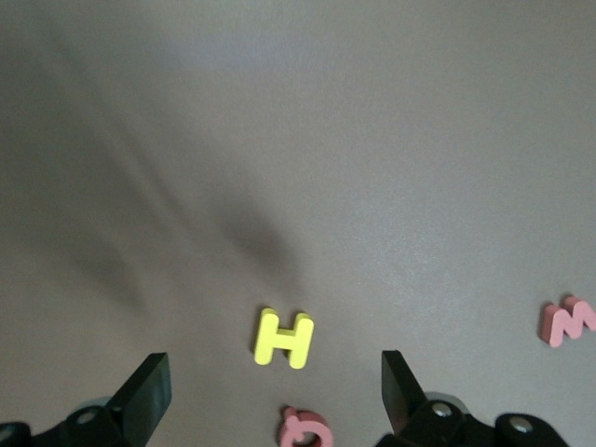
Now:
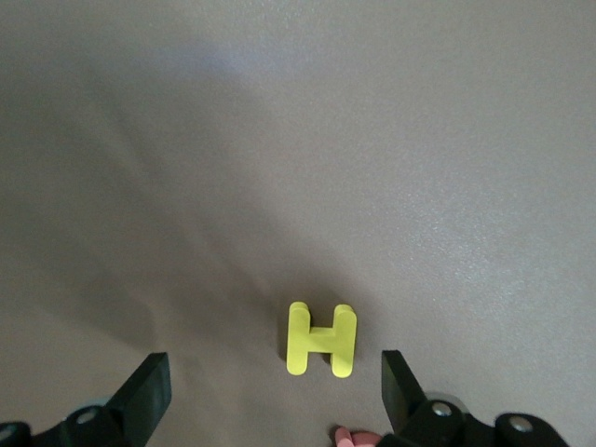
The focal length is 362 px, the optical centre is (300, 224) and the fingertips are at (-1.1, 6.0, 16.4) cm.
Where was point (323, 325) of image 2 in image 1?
[285, 327]
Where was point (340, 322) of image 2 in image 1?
[300, 327]
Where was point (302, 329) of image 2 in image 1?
[271, 330]
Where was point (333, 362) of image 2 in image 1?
[291, 357]
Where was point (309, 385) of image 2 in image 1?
[270, 373]
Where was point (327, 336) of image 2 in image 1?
[289, 337]
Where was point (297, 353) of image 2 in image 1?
[264, 348]
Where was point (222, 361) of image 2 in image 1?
[201, 351]
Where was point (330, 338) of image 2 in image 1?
[291, 338]
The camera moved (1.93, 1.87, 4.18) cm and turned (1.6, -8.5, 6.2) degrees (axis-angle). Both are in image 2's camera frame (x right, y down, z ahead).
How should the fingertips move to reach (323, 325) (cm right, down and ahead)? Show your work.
In image 1: (285, 327)
Lens distortion: small
Corrected for the turn = (285, 327) rotated by (-1.6, 8.5, -6.2) degrees = (351, 337)
Parallax in x = 351 - 323 = 28 px
Pixels from centre = 351 - 300 = 51 px
Depth = (focal length * move right - pixels from centre * move ahead) / parallax = (362 * 1.93 - 51 * 4.18) / 28 = (698.66 - 213.18) / 28 = 485.48 / 28 = 17.3 cm
Right of the camera = (x - centre x) * depth / focal length = (323 - 300) * 17.3 / 362 = 1.1 cm
Down from the camera = (y - centre y) * depth / focal length = (325 - 224) * 17.3 / 362 = 4.8 cm
Offset = (right, down, depth) - fingertips = (1.1, 4.8, 17.3) - (-1.1, 6.0, 16.4) = (2.2, -1.2, 0.9) cm
Would closing now pinch that exact spot? maybe
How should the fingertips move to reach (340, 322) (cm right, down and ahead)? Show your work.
In image 1: (300, 327)
Lens distortion: small
Corrected for the turn = (300, 327) rotated by (-1.6, 8.5, -6.2) degrees = (366, 336)
Parallax in x = 366 - 340 = 26 px
Pixels from centre = 366 - 300 = 66 px
Depth = (focal length * move right - pixels from centre * move ahead) / parallax = (362 * 1.93 - 66 * 4.18) / 26 = (698.66 - 275.88) / 26 = 422.78 / 26 = 16.3 cm
Right of the camera = (x - centre x) * depth / focal length = (340 - 300) * 16.3 / 362 = 1.8 cm
Down from the camera = (y - centre y) * depth / focal length = (322 - 224) * 16.3 / 362 = 4.4 cm
Offset = (right, down, depth) - fingertips = (1.8, 4.4, 16.3) - (-1.1, 6.0, 16.4) = (2.9, -1.6, -0.1) cm
Would closing now pinch that exact spot? maybe
